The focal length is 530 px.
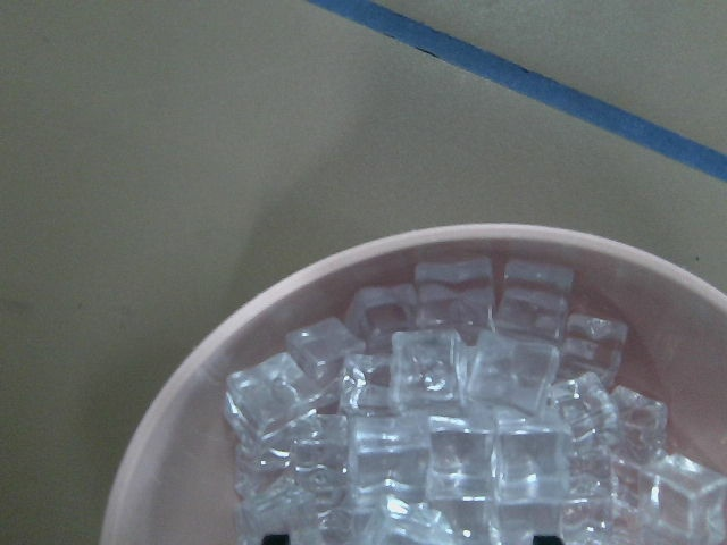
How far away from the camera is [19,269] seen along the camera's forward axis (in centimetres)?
22.9

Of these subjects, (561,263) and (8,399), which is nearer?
(561,263)

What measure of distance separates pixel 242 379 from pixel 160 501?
42 mm

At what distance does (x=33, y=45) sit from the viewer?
0.22 m

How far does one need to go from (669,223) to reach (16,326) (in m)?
0.29

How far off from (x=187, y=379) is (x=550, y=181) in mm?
165

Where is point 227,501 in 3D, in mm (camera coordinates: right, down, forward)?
(-49, 83, 189)

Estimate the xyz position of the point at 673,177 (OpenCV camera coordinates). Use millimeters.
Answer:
(129, -39, 220)

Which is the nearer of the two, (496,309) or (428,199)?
(496,309)

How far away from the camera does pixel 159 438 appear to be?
0.456ft

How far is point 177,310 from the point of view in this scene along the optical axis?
0.752 ft

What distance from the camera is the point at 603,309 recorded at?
17.3 cm

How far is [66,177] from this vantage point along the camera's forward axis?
8.84 inches

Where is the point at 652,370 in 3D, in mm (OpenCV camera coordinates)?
(100, 35, 182)

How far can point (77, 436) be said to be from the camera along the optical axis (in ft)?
0.77

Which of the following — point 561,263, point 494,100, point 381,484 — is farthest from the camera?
point 494,100

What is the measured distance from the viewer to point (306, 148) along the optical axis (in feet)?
0.73

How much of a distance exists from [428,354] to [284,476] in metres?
0.07

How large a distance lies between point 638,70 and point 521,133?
0.05 metres

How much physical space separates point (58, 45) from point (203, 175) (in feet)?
0.26

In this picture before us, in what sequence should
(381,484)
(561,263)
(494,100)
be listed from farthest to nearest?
1. (494,100)
2. (381,484)
3. (561,263)

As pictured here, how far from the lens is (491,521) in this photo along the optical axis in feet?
0.57

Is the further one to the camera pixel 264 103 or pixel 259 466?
pixel 264 103
